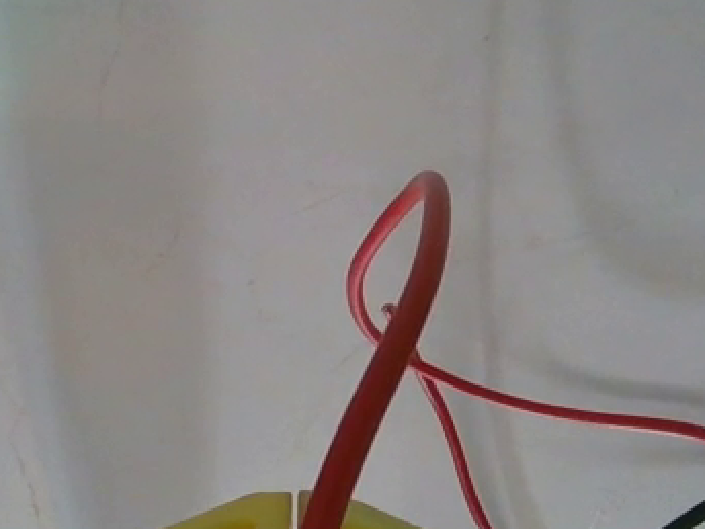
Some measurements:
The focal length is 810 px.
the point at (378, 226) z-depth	22.7 centimeters
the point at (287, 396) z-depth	26.9 centimeters
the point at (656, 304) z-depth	18.1 centimeters
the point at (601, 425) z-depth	19.5 centimeters
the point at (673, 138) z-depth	17.3 centimeters
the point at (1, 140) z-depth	38.0 centimeters
